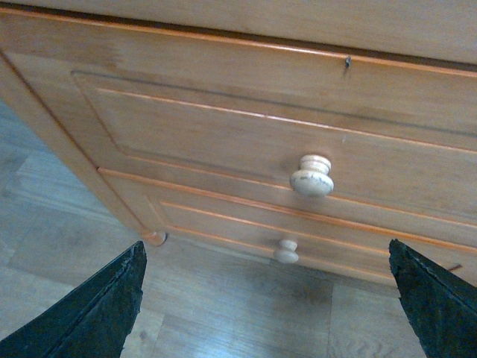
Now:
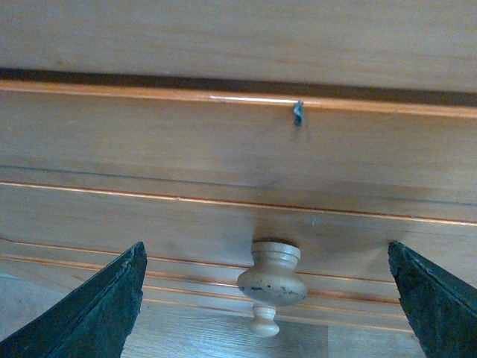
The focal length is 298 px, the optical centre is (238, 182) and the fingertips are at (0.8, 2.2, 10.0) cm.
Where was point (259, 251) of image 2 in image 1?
[305, 160]
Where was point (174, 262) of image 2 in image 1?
[237, 178]
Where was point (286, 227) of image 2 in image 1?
[325, 144]
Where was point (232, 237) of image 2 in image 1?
[288, 152]
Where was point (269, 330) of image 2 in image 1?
[290, 257]
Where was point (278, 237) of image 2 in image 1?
[318, 152]
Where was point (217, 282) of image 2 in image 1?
[261, 204]
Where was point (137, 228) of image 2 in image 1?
[228, 140]
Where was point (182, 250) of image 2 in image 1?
[249, 166]
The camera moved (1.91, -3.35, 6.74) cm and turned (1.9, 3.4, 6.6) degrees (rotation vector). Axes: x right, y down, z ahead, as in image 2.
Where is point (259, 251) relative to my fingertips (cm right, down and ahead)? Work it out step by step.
Same point in image 1: (305, 160)
Lens distortion: small
With the camera's turn undone = (305, 160) rotated by (-1.9, -3.4, -6.6) degrees = (284, 164)
Shift in y = 164 - 251 = -87 px
Pixels from centre = 164 - 182 = -18 px
Depth = (focal length * move down - pixels from centre * move ahead) / shift = (298 * (-3.35) - (-18) * 6.74) / (-87) = (-998.3 - (-121.32)) / (-87) = -876.98 / (-87) = 10.1 cm
Right of the camera = (x - centre x) * depth / focal length = (259 - 238) * 10.1 / 298 = 0.7 cm
Down from the camera = (y - centre y) * depth / focal length = (251 - 182) * 10.1 / 298 = 2.3 cm
Offset = (right, down, depth) - fingertips = (0.7, 2.3, 10.1) - (0.8, 2.2, 10.0) = (-0.1, 0.1, 0.1) cm
Would closing now pinch that exact spot? yes
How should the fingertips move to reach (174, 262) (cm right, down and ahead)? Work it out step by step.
Same point in image 1: (237, 178)
Lens distortion: small
With the camera's turn undone = (237, 178) rotated by (-1.9, -3.4, -6.6) degrees = (219, 189)
Shift in y = 189 - 262 = -73 px
Pixels from centre = 189 - 182 = 7 px
Depth = (focal length * move down - pixels from centre * move ahead) / shift = (298 * (-3.35) - 7 * 6.74) / (-73) = (-998.3 - 47.18) / (-73) = -1045.48 / (-73) = 14.3 cm
Right of the camera = (x - centre x) * depth / focal length = (174 - 238) * 14.3 / 298 = -3.1 cm
Down from the camera = (y - centre y) * depth / focal length = (262 - 182) * 14.3 / 298 = 3.8 cm
Offset = (right, down, depth) - fingertips = (-3.1, 3.8, 14.3) - (0.8, 2.2, 10.0) = (-3.9, 1.6, 4.3) cm
Would closing now pinch that exact spot? no
